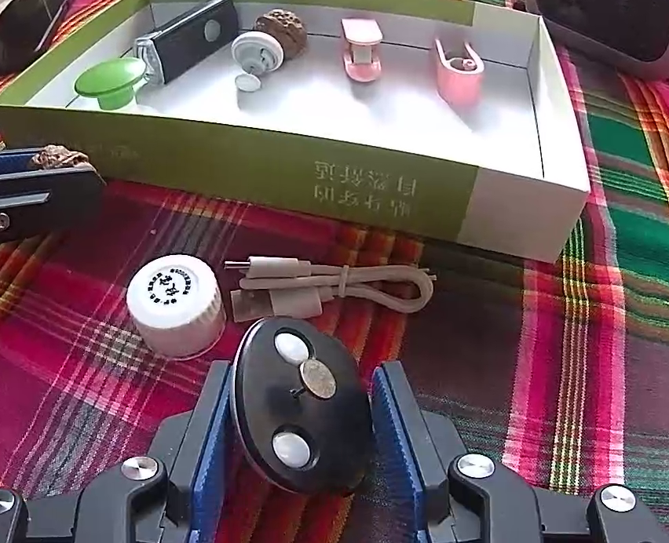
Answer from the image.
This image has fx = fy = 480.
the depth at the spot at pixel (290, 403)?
The spot at pixel (290, 403) sits about 0.110 m away.
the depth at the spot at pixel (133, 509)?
The spot at pixel (133, 509) sits about 0.068 m away.
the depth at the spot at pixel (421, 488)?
The spot at pixel (421, 488) sits about 0.076 m away.
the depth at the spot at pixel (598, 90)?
The spot at pixel (598, 90) sits about 0.241 m away.
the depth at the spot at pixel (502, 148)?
The spot at pixel (502, 148) sits about 0.197 m away.
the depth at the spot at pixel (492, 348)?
The spot at pixel (492, 348) sits about 0.141 m away.
